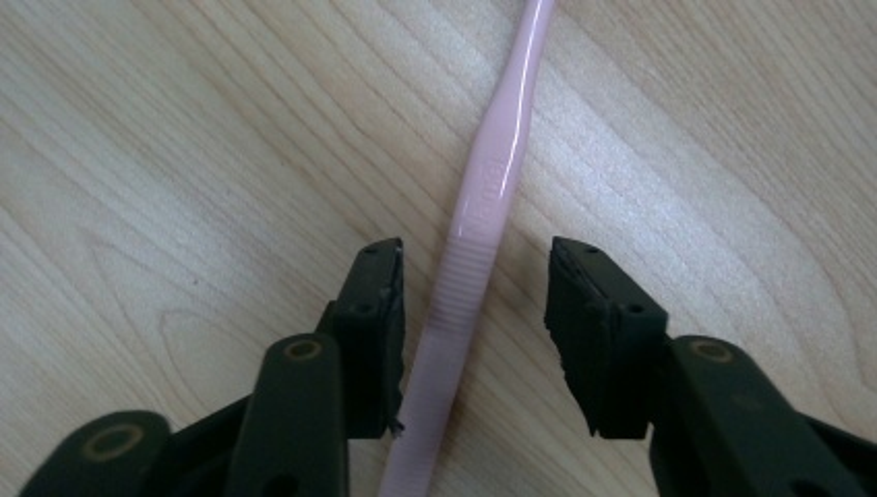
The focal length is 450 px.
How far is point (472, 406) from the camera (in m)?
0.126
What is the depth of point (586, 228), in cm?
11.7
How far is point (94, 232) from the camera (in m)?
0.126
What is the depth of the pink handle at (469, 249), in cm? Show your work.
Physical size ≈ 1.3 cm
Opposite edges: (447, 243), (495, 256)
Size in the image = sqrt((495 - 447)^2 + (256 - 243)^2) = 50 px
Distance from the camera = focal length * physical size / size in the image = 450 * 1.3 / 50 = 11.7 cm
